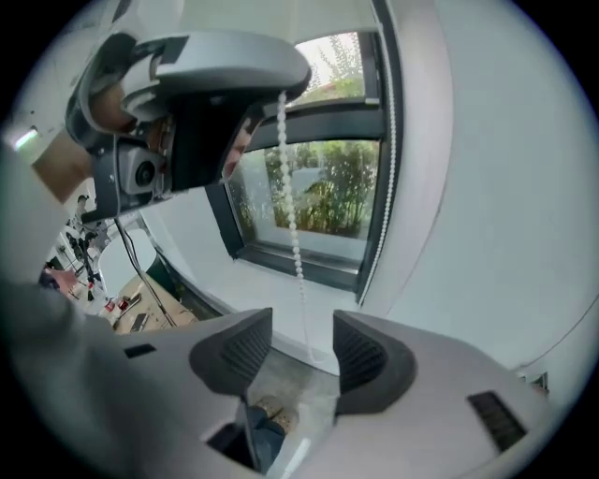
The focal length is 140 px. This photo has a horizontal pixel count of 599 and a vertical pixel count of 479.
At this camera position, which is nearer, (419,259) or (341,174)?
(419,259)

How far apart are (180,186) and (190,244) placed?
661 mm

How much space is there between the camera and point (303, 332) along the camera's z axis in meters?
0.486

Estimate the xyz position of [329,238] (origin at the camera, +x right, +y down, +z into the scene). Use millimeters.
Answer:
(141, -14, 701)

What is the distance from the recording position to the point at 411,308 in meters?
0.156

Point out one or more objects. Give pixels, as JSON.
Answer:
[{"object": "chain", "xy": [288, 186]}]

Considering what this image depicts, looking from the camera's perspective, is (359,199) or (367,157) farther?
(359,199)

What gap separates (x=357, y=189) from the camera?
51.7cm

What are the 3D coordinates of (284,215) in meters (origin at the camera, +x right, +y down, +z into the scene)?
(-0.095, -0.134, 0.741)

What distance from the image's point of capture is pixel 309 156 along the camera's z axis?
0.521 m

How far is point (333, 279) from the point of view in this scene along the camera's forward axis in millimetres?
631

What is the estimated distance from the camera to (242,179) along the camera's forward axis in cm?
70.7

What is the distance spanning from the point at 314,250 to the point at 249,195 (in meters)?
0.485

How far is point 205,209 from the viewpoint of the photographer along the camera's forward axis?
2.019ft

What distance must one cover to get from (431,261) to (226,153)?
0.212 meters

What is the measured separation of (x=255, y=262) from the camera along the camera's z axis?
2.552ft

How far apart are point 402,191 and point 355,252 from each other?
47.0 cm
